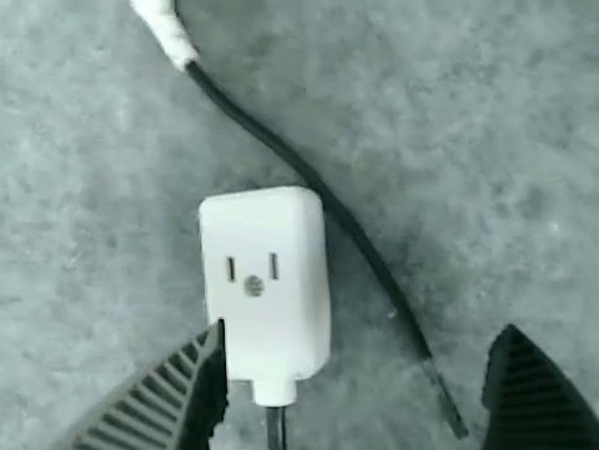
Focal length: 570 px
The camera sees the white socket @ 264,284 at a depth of 15cm.
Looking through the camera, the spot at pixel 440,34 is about 15cm away.
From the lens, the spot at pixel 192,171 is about 17cm away.
